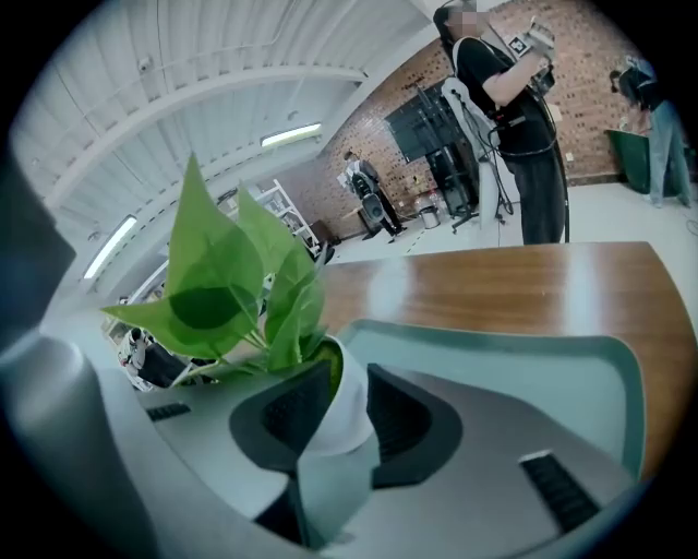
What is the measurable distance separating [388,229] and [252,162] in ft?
10.200

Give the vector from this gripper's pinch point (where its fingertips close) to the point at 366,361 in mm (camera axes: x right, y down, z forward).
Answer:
(31, 60, 98)

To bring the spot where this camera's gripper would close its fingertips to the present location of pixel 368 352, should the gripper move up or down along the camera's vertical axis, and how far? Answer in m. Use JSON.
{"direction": "down", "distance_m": 0.052}

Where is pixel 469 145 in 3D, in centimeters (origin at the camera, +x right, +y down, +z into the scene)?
(168.9, -184.0, 162.3)

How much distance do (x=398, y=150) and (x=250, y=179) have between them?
9.733 feet

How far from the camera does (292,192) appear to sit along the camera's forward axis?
5492mm

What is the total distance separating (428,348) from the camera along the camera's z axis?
0.172m

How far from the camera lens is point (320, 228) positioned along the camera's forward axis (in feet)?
18.489

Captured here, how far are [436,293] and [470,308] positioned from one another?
62 mm

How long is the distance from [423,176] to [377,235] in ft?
5.408

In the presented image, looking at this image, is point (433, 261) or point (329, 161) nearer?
point (433, 261)

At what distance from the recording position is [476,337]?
135 mm

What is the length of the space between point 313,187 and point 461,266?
5461 millimetres

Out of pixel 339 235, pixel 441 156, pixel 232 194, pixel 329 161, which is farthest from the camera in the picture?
pixel 339 235

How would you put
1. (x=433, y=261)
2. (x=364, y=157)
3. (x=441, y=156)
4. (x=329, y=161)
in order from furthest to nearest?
(x=329, y=161) → (x=364, y=157) → (x=441, y=156) → (x=433, y=261)

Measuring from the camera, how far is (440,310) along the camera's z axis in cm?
20.9

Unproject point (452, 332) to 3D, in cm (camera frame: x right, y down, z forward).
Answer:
(11.0, 5.9, 15.5)

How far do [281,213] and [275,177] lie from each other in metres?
3.619

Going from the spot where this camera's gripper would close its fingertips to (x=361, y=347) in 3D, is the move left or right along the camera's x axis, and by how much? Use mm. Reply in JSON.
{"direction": "right", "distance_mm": 26}

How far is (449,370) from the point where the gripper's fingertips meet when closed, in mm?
122

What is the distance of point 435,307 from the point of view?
0.218m

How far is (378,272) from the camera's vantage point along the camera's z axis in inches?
15.88

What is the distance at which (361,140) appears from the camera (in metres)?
2.812

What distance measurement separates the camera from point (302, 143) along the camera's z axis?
3.286 m

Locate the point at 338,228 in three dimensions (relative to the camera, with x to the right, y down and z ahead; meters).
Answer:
(-0.325, -1.582, 5.226)

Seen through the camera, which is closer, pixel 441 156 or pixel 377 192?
pixel 441 156

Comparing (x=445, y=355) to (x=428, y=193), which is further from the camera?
(x=428, y=193)
